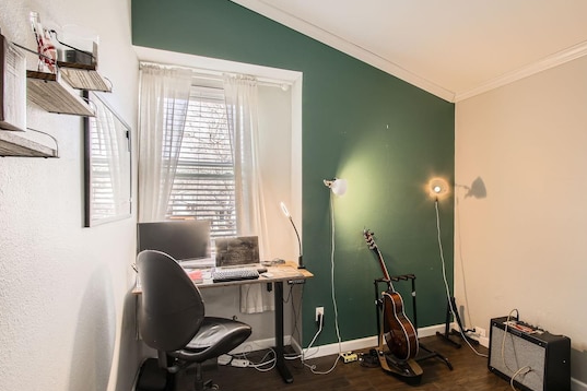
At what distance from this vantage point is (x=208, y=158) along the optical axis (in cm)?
282

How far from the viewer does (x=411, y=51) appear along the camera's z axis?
2703 millimetres

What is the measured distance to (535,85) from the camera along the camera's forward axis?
94.2 inches

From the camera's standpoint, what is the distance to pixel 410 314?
3047 mm

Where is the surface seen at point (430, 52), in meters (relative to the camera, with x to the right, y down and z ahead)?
(1.24, -1.29, 2.65)

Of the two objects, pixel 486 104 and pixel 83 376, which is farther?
pixel 486 104

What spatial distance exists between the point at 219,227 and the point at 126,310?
3.24ft

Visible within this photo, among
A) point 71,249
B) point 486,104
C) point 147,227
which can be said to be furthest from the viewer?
point 486,104

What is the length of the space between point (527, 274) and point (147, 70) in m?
3.60

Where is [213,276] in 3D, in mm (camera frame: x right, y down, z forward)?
(-583, 603, 2255)

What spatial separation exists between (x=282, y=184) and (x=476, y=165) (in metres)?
1.96

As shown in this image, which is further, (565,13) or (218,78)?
(218,78)

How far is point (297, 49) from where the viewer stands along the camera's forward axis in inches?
107

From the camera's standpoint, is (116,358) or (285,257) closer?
(116,358)

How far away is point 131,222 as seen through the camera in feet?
7.54

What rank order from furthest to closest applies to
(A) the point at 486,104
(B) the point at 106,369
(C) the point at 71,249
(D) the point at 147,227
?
1. (A) the point at 486,104
2. (D) the point at 147,227
3. (B) the point at 106,369
4. (C) the point at 71,249

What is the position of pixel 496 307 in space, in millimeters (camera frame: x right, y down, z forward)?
(1911, 1052, 2694)

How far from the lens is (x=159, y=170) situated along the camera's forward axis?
2556mm

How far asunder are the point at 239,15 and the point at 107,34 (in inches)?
48.4

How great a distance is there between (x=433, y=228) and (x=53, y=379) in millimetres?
3119

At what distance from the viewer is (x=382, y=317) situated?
104 inches

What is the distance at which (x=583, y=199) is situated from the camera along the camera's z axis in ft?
6.77

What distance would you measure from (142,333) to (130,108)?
155 cm
